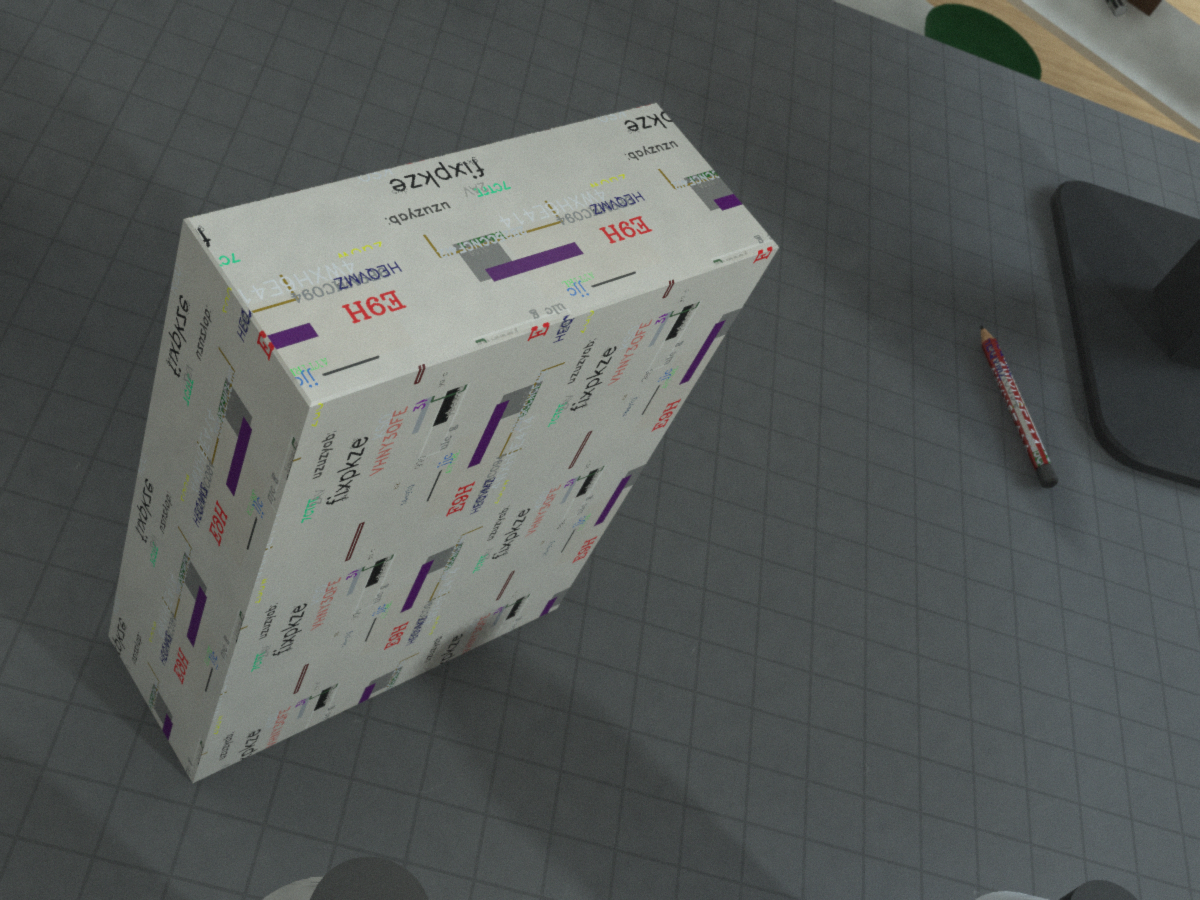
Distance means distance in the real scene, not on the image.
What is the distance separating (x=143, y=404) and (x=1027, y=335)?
47.5 centimetres

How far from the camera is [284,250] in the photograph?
39.3cm

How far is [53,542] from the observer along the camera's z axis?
1.865ft

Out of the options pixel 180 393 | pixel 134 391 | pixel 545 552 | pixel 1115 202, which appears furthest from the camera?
pixel 1115 202

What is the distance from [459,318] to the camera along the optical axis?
0.400 metres

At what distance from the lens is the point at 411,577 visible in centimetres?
49.9

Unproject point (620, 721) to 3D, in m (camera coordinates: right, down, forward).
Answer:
(0.008, 0.108, 0.605)

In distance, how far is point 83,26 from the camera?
0.733 meters

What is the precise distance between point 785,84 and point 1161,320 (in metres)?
0.255

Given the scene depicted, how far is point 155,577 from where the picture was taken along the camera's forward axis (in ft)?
1.618

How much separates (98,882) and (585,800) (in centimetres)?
17.8

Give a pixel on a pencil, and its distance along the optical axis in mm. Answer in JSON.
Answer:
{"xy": [1018, 411], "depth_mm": 785}

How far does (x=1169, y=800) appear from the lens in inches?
26.59

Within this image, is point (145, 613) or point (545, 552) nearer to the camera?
point (145, 613)

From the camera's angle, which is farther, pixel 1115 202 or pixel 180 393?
pixel 1115 202

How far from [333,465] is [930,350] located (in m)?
0.473

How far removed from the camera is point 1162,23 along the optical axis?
2.012 metres

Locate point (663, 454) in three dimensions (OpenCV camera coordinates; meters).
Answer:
(0.029, 0.002, 0.696)
